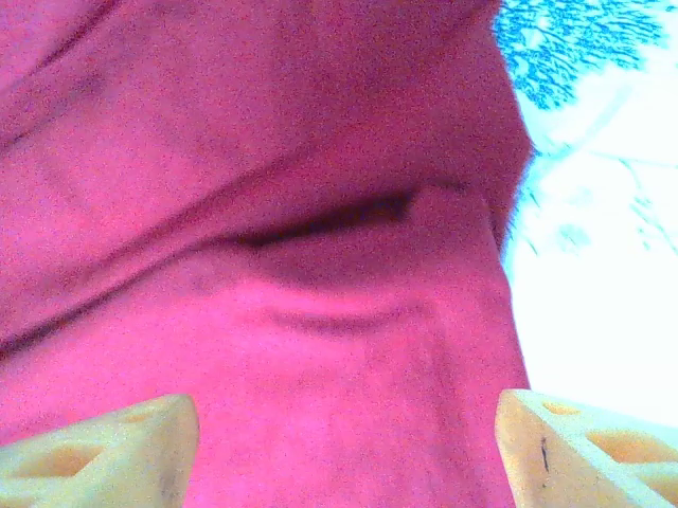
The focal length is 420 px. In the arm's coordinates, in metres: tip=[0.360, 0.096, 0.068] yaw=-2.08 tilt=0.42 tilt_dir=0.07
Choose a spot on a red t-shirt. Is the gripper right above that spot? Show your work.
Red t-shirt: at (175, 131)
Where the gripper would land: (383, 339)
Offset right in the picture ≈ -0.079 m
Offset up in the picture ≈ 0.078 m
Picture right, in the arm's axes = (cos(yaw), sin(yaw)) = (cos(-2.08), sin(-2.08)) = (-0.487, -0.873)
Picture up, in the arm's axes = (-sin(yaw), cos(yaw)) = (0.873, -0.487)
Move = offset right × picture right + offset up × picture up = -0.079 × (-0.487, -0.873) + 0.078 × (0.873, -0.487) = (0.107, 0.031) m
Target = tip + move = (0.360, 0.096) + (0.107, 0.031) = (0.467, 0.127) m
Distance to move = √(0.107² + 0.031²) = 0.111 m
Lined up (within 0.02 m)? 0.111 ≥ 0.02, so no
